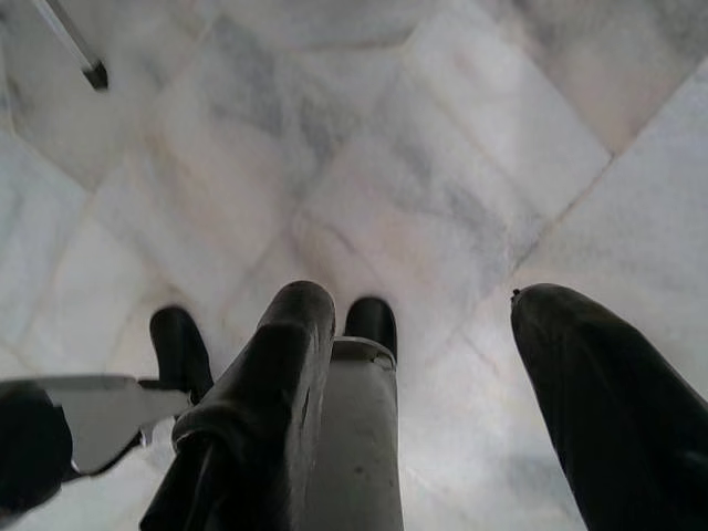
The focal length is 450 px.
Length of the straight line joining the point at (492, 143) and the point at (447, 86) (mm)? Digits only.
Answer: 98
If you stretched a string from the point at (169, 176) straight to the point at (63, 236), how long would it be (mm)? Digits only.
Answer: 193
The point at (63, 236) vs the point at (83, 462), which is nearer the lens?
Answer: point at (83, 462)
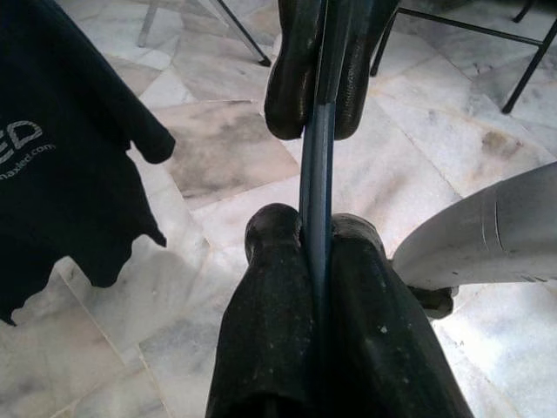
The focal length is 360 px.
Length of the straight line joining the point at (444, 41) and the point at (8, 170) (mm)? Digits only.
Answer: 1248
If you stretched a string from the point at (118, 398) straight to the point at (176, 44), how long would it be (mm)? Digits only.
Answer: 1015
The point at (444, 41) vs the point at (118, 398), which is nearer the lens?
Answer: point at (118, 398)
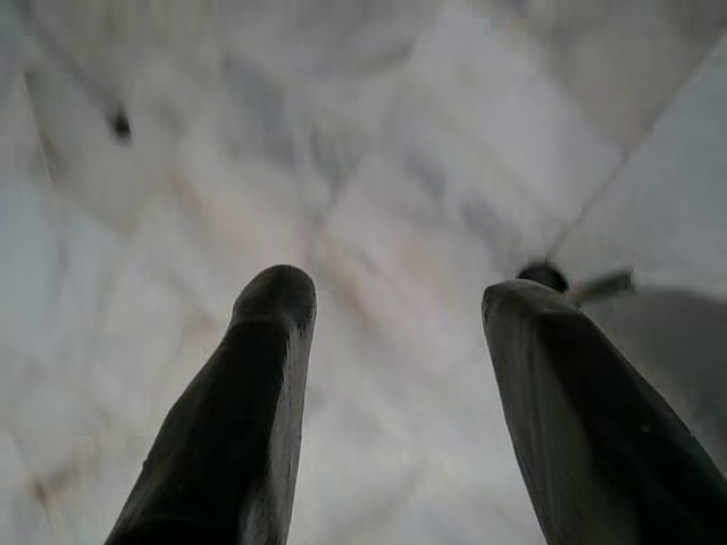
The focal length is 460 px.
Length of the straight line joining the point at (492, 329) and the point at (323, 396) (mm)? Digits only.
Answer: 604
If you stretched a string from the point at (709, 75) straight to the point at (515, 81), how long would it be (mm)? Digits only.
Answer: 219
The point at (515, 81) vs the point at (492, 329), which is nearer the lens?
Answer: point at (492, 329)
